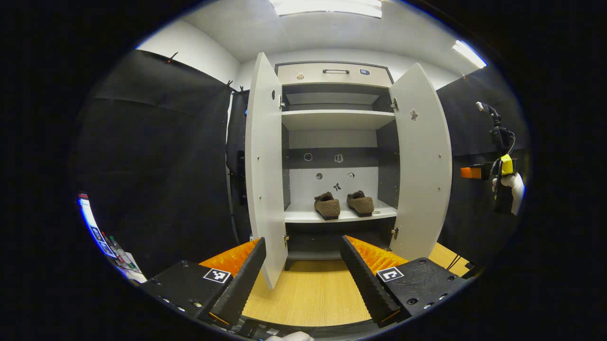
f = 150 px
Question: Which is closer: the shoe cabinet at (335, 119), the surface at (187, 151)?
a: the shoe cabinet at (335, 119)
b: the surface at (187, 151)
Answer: a

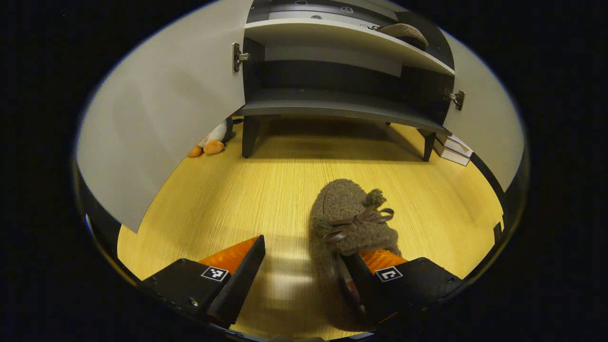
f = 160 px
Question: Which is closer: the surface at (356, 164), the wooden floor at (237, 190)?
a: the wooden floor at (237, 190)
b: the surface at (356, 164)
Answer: a

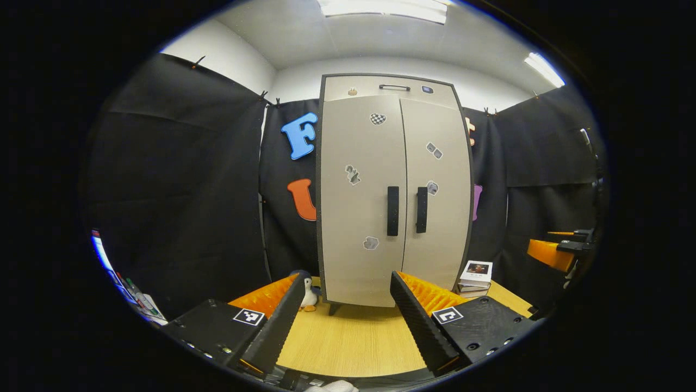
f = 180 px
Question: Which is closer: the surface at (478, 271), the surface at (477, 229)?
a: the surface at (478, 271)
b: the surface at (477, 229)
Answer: a

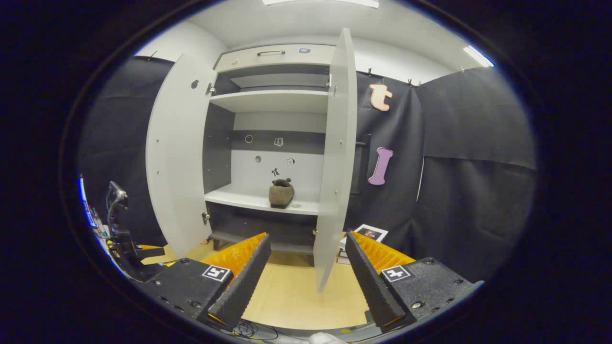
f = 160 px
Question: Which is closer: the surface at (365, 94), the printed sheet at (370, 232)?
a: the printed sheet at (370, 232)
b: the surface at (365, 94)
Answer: a

